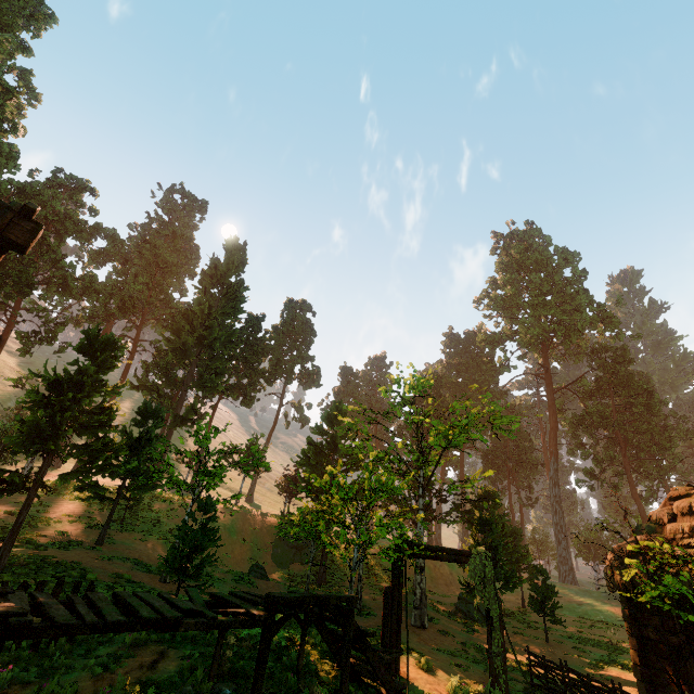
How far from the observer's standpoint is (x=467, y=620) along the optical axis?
21.3 metres

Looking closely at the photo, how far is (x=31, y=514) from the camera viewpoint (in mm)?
22562

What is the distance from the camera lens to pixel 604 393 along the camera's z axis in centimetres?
4509

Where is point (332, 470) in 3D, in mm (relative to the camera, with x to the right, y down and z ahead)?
(-451, 3793, 10695)

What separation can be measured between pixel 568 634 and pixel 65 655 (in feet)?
88.2

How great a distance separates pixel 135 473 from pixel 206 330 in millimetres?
20273

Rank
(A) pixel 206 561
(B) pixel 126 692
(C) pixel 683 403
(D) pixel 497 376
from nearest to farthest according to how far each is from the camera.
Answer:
(B) pixel 126 692 < (A) pixel 206 561 < (D) pixel 497 376 < (C) pixel 683 403

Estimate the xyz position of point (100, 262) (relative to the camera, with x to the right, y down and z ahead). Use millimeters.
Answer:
(-31659, -10785, 44531)

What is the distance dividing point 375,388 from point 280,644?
55619mm

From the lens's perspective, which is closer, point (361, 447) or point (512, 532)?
point (361, 447)

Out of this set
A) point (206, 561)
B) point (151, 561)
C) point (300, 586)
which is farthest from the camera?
point (300, 586)

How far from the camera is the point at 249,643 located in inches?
358

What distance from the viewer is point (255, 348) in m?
46.2

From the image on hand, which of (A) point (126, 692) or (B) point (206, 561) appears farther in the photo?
(B) point (206, 561)

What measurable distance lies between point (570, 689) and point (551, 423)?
4236cm

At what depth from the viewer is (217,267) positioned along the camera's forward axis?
148 ft

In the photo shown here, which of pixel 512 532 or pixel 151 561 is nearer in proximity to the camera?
pixel 151 561

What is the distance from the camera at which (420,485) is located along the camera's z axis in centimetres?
2022

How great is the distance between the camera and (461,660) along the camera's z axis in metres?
12.9

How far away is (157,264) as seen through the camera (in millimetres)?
40156

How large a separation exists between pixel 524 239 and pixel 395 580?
203 feet

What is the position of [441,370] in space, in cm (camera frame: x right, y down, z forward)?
(1632, 401, 5969)

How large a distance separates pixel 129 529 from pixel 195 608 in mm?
23981
